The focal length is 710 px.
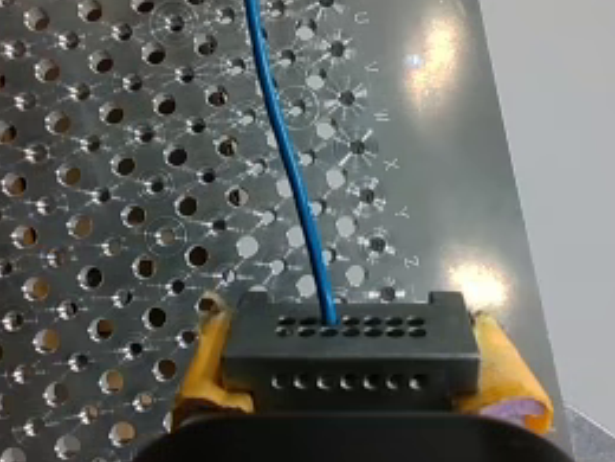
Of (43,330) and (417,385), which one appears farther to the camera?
(43,330)

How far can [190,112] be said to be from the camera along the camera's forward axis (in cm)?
27.9

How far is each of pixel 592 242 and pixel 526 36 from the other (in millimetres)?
93

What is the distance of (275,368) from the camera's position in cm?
11.6

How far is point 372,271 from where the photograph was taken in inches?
11.08

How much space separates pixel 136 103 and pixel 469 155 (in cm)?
13.3

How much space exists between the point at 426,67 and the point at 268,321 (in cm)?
18.9

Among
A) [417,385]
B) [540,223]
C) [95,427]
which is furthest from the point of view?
[540,223]

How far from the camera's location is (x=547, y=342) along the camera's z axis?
11.21 inches

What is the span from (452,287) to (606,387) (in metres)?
0.09

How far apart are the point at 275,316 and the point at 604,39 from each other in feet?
0.80

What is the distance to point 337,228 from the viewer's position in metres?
0.28

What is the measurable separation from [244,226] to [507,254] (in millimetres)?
106

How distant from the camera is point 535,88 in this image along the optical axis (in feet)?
0.99

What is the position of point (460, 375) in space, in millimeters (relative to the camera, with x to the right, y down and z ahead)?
(25, 24, 116)

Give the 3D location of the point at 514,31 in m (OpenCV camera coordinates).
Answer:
(0.088, -0.084, 0.302)

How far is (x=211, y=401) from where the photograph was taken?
0.381 feet

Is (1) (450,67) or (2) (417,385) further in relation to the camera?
(1) (450,67)

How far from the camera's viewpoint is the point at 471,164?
287mm

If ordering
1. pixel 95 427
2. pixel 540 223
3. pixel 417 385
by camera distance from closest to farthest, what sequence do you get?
pixel 417 385 < pixel 95 427 < pixel 540 223

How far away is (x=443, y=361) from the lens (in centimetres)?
11.5

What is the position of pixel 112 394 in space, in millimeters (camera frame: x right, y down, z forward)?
(-73, 62, 271)
